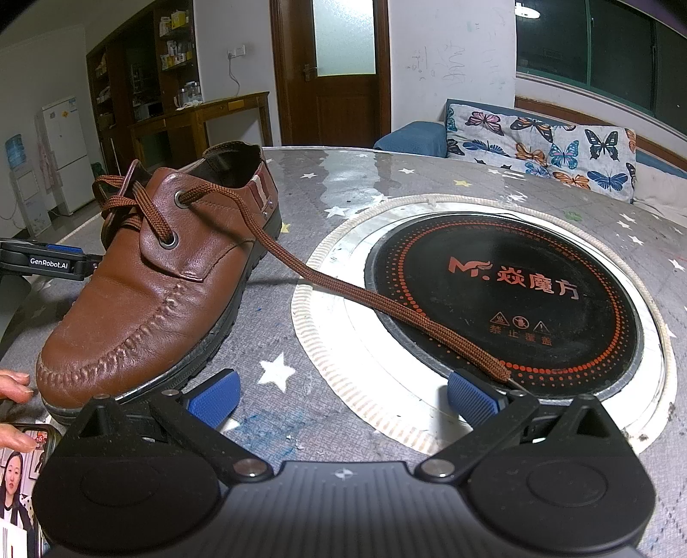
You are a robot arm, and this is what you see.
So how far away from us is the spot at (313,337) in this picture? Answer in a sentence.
Looking through the camera, the spot at (313,337) is about 182 millimetres away.
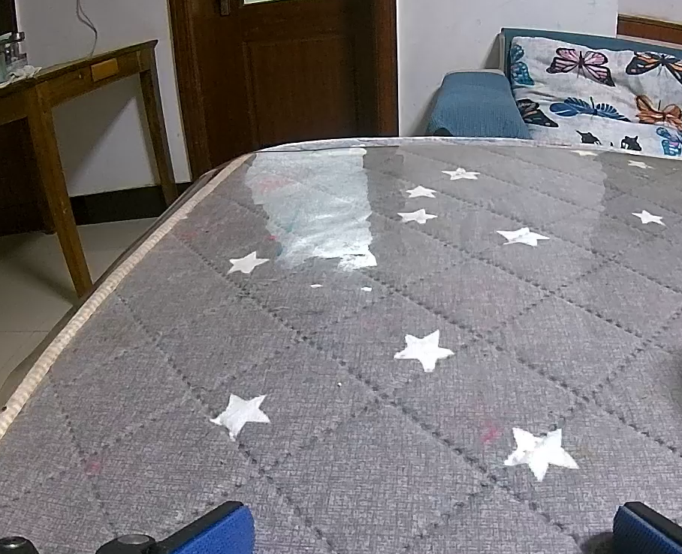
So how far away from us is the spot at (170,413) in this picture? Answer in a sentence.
Looking through the camera, the spot at (170,413) is about 200 millimetres away.
